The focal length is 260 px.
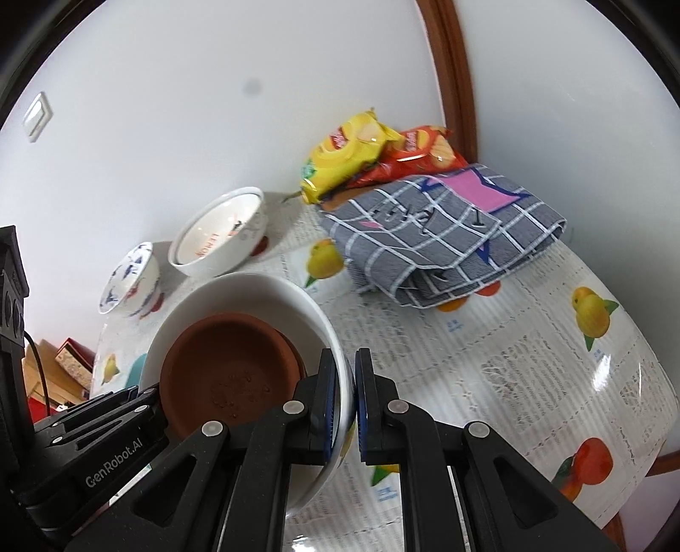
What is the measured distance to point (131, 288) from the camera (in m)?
0.34

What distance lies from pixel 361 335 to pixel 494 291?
152mm

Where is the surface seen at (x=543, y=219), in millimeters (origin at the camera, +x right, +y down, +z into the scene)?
(229, -81, 231)

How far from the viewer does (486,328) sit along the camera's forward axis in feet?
0.76

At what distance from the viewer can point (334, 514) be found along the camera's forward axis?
0.536ft

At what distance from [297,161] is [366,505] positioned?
543 mm

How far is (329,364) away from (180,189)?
50.5 centimetres

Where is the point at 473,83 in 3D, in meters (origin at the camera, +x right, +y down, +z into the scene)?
(0.263, -0.425, 0.364)

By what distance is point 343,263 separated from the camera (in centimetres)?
34.1

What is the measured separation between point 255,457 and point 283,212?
18.10 inches

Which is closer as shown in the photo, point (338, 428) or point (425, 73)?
point (338, 428)

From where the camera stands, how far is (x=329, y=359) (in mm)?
101

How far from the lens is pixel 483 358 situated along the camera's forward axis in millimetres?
215

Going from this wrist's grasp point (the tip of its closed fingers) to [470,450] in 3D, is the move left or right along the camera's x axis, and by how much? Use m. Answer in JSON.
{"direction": "right", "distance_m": 0.032}

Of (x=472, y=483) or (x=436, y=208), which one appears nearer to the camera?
(x=472, y=483)

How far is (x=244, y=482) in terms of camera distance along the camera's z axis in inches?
1.77

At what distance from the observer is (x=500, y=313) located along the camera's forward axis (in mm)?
236

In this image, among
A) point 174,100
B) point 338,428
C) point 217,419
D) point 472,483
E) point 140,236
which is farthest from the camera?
point 140,236

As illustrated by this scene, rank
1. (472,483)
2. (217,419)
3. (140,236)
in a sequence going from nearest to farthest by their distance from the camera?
(472,483) → (217,419) → (140,236)

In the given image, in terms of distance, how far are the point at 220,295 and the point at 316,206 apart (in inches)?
13.24

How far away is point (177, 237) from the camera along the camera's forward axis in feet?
1.36

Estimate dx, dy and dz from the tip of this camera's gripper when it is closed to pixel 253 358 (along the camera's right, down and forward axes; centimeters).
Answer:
(-4.7, -0.2, -0.6)

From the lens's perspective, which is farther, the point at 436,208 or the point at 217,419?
the point at 436,208

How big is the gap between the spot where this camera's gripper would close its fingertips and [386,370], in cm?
12.3

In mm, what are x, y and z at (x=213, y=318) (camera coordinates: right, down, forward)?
(-64, 14, 117)

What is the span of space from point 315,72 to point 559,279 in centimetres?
50.3

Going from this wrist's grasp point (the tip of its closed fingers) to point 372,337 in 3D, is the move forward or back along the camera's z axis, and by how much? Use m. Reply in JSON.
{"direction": "forward", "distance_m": 0.134}
